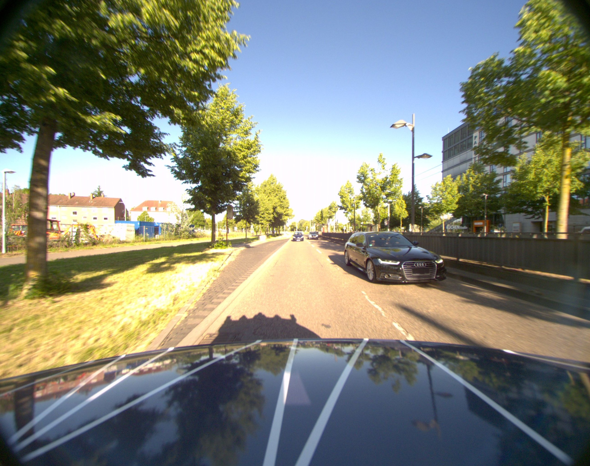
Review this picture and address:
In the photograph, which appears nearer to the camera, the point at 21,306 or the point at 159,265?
the point at 21,306

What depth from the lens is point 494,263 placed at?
5.57 meters

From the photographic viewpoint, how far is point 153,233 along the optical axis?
26547 millimetres

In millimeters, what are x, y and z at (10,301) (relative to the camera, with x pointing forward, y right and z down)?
(4569, -6307, 1466)

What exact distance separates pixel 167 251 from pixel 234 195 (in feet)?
19.5

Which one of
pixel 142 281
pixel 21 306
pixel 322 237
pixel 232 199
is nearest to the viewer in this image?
pixel 21 306

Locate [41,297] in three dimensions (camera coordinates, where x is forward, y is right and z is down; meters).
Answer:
(4.70, -5.77, 1.40)

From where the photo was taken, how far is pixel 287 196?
44127mm

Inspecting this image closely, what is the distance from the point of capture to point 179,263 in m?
9.41

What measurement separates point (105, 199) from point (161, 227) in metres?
64.9

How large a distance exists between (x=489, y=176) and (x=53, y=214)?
109694 mm

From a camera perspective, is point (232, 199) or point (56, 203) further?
point (56, 203)

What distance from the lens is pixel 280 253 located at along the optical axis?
15.3 metres

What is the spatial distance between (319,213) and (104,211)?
7096 cm

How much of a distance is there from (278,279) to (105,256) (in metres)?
11.3

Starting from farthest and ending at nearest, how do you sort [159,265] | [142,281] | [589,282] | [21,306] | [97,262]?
[97,262], [159,265], [142,281], [21,306], [589,282]

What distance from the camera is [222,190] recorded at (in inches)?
531

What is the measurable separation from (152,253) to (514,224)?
5738cm

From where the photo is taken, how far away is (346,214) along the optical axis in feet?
80.6

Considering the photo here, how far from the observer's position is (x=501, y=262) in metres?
5.31

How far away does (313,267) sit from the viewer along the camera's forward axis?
9348mm

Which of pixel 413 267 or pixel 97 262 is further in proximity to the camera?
pixel 97 262

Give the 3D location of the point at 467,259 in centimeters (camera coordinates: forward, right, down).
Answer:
(644, 533, 76)
